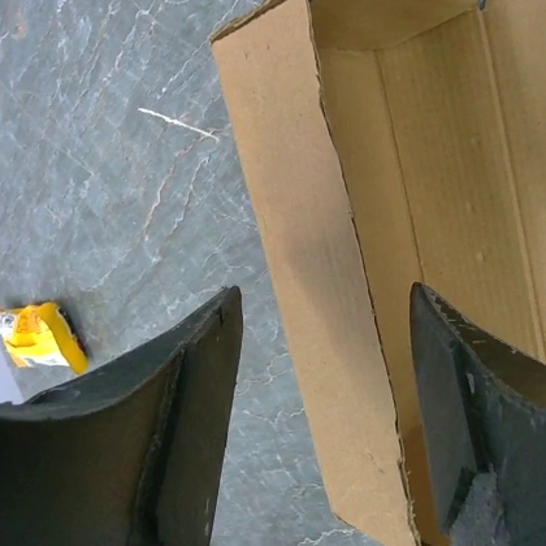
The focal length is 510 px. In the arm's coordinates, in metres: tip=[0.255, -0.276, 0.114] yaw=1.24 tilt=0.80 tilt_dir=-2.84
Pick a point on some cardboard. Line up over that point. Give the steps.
Cardboard: pixel (527, 156)
Spot straight below the gripper: (332, 296)
Gap right in the image ≈ 0.034 m
Gap up in the image ≈ 0.035 m
Image right, in the arm's axes = (cos(yaw), sin(yaw)) = (cos(1.24), sin(1.24)) = (0.325, 0.946)
Image up, in the arm's axes = (-sin(yaw), cos(yaw)) = (-0.946, 0.325)
Move = gap right × image right + gap up × image up = 0.034 × (0.325, 0.946) + 0.035 × (-0.946, 0.325) = (-0.022, 0.044) m
New position = tip + move = (0.255, -0.276) + (-0.022, 0.044) = (0.233, -0.232) m
Distance to move = √((-0.022)² + 0.044²) = 0.049 m
Lined up already (within 0.02 m)? 0.049 ≥ 0.02, so no
